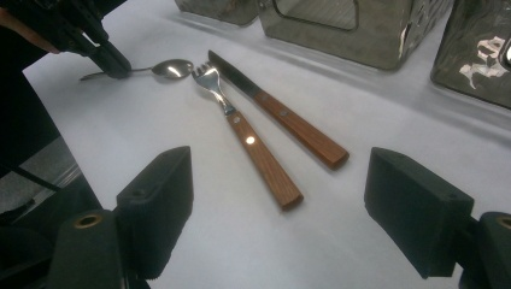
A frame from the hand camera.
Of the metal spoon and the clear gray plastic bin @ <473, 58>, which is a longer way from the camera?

The metal spoon

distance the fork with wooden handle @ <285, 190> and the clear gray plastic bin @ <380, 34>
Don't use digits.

Thirteen centimetres

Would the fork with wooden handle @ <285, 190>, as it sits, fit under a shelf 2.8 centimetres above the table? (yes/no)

Yes

